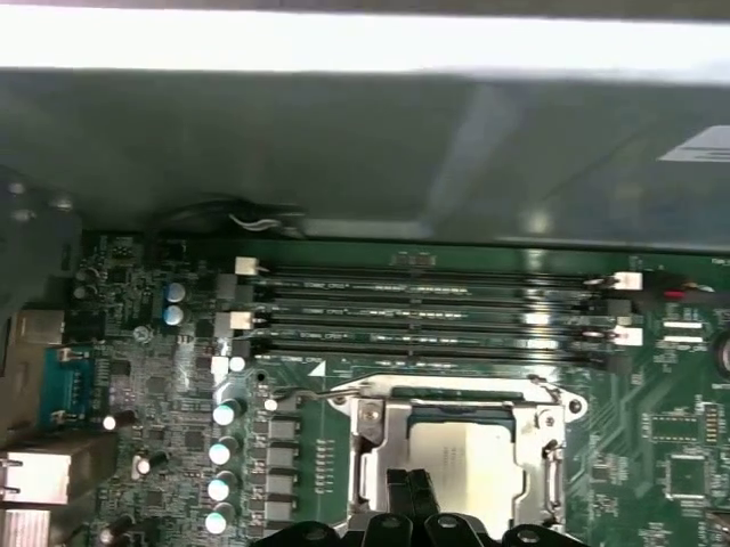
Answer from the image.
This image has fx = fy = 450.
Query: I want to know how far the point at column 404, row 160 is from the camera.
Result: 10.0 cm
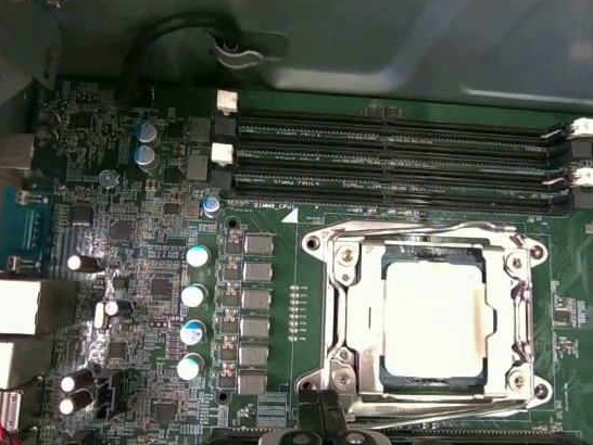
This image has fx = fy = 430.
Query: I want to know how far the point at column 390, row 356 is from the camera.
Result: 16.1 cm
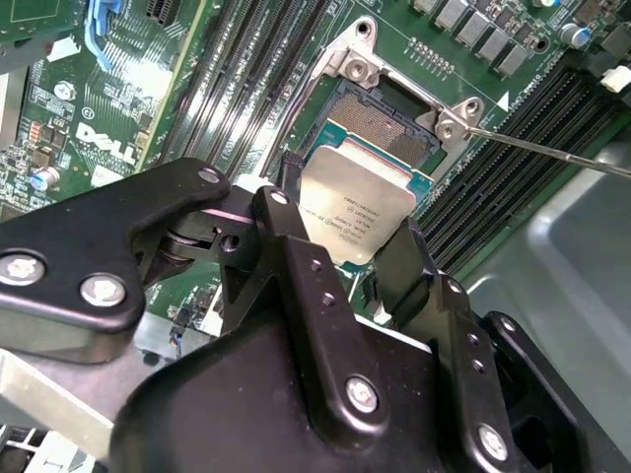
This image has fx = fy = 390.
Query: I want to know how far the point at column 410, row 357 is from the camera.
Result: 8.8 cm
